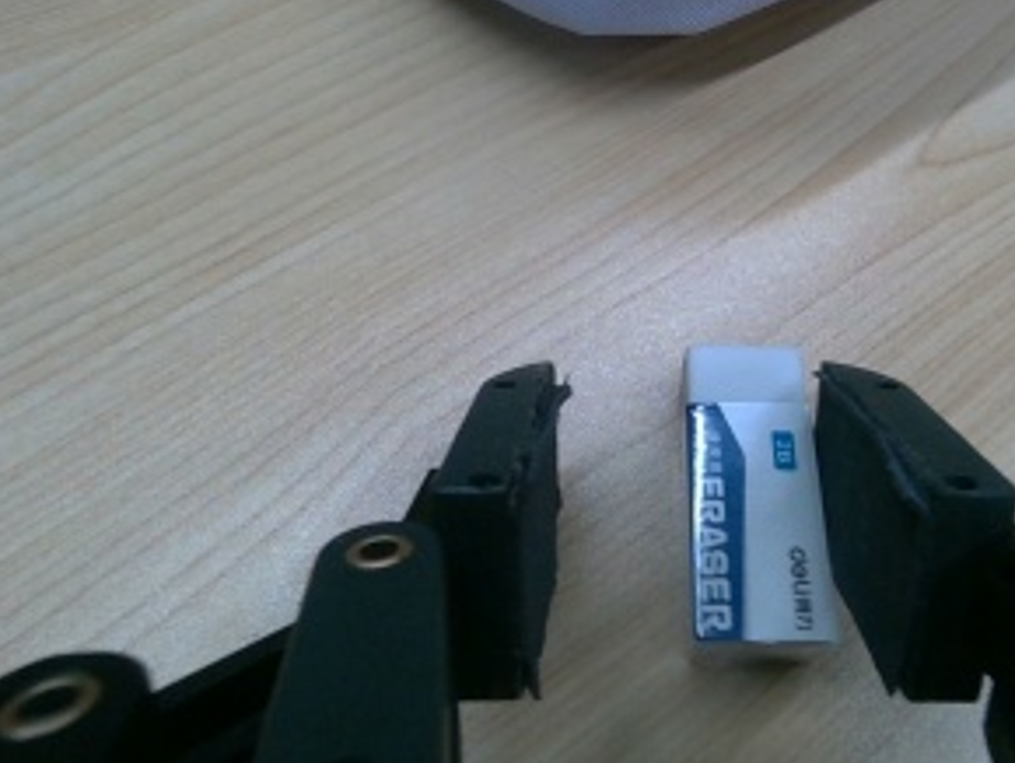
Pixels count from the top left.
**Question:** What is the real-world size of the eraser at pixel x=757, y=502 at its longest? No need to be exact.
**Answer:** Somewhere around 4 cm.

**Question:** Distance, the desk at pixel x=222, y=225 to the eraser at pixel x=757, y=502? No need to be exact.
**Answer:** Approximately 11 cm.

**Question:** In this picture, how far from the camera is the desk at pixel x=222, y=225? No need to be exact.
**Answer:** It's roughly 14 cm from the lens.

